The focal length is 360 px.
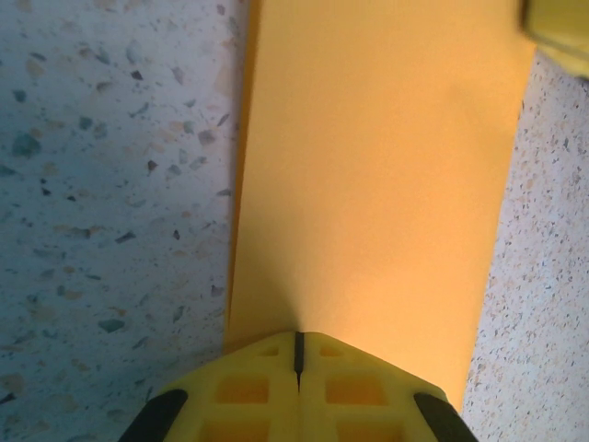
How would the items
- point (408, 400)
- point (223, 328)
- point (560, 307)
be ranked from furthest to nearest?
point (560, 307) → point (223, 328) → point (408, 400)

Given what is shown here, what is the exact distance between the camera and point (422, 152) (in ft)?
0.333

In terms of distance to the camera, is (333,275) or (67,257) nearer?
(67,257)

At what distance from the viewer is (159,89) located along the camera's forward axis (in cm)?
6.4

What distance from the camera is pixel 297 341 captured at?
8.3 centimetres

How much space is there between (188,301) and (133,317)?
11 mm

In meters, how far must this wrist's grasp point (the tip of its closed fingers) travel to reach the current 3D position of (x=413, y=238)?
0.047

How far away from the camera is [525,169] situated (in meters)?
0.134

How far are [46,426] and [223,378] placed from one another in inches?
1.35

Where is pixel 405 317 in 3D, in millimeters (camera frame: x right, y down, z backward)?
(36, 31, -115)

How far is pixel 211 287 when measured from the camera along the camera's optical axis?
78 millimetres

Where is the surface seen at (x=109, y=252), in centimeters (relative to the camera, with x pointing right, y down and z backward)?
(-3.4, 0.6, -6.6)

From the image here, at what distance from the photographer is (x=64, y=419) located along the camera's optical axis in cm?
6.8

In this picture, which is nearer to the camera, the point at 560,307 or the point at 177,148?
the point at 177,148

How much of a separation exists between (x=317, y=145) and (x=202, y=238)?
33mm

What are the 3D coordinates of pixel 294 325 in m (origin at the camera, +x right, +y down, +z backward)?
(0.000, 0.027, -0.092)

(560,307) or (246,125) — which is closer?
(246,125)

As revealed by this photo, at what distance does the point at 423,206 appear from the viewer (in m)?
0.107

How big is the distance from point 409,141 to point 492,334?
0.336 feet

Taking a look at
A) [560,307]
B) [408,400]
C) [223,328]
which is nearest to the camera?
[408,400]

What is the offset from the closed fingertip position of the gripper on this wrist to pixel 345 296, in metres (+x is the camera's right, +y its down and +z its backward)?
(0.013, -0.013, -0.005)

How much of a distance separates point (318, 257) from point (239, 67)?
47 millimetres

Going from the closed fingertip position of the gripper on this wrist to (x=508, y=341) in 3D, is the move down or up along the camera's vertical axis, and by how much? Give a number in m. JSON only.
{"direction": "down", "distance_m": 0.020}

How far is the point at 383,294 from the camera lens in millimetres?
106

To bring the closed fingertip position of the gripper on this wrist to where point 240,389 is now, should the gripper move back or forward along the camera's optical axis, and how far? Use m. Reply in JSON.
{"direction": "back", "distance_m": 0.023}

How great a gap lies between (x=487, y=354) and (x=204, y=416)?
139 mm

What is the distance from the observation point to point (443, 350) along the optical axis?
131 millimetres
